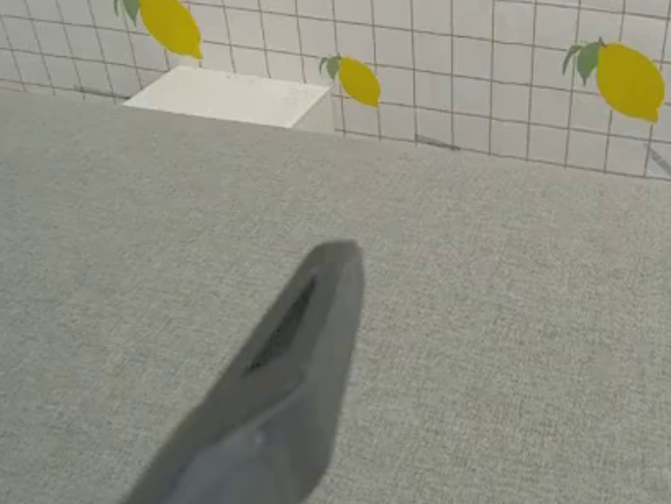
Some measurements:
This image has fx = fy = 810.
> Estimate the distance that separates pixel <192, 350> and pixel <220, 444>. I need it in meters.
approximately 0.253 m
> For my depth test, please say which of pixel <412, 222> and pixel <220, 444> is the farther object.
pixel <412, 222>
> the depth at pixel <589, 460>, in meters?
approximately 0.271 m
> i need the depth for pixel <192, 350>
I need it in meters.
approximately 0.333 m
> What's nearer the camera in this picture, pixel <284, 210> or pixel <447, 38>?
pixel <284, 210>
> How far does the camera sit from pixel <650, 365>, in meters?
approximately 0.304 m
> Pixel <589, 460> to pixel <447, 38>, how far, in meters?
approximately 0.733 m
